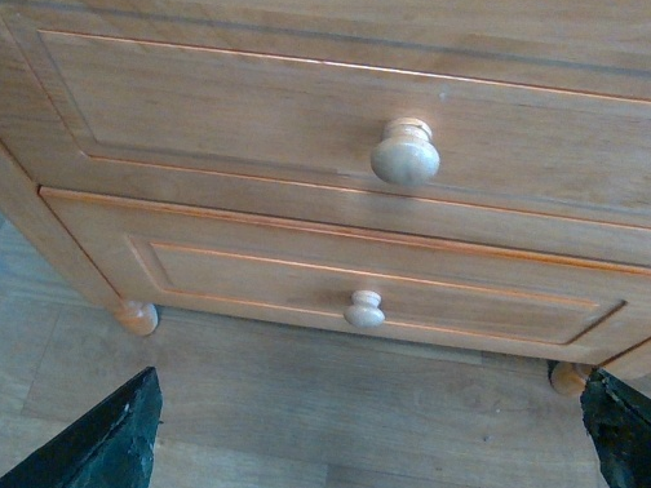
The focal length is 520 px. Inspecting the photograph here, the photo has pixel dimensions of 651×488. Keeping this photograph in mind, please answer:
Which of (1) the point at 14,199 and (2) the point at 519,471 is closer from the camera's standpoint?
(1) the point at 14,199

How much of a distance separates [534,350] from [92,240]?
310 mm

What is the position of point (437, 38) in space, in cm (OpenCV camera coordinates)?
(3.5, -6.4, 16.2)

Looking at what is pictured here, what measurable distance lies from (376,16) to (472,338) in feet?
0.873

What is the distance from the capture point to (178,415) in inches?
17.80

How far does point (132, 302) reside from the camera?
0.416 metres

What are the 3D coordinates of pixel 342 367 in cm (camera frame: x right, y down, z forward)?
(1.6, 11.6, 48.0)

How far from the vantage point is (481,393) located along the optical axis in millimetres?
473

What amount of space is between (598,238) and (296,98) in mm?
154

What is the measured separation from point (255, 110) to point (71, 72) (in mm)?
70

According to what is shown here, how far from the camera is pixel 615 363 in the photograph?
1.227 feet

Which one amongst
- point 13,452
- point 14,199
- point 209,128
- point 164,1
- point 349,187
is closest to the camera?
point 164,1

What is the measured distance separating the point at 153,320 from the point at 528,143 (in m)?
0.380

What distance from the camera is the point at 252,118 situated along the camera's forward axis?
0.662ft

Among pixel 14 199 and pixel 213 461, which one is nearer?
pixel 14 199

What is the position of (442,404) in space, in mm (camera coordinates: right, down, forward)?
(107, 148, 466)

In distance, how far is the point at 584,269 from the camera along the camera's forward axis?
0.860ft

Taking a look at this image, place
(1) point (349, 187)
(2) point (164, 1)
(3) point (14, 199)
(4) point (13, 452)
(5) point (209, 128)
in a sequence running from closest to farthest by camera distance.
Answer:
(2) point (164, 1) < (5) point (209, 128) < (1) point (349, 187) < (3) point (14, 199) < (4) point (13, 452)

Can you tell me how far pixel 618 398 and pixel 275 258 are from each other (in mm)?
229

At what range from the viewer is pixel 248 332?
49.5cm

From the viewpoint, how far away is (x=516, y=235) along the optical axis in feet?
0.807

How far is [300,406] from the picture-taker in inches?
18.13

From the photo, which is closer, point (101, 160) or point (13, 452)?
point (101, 160)
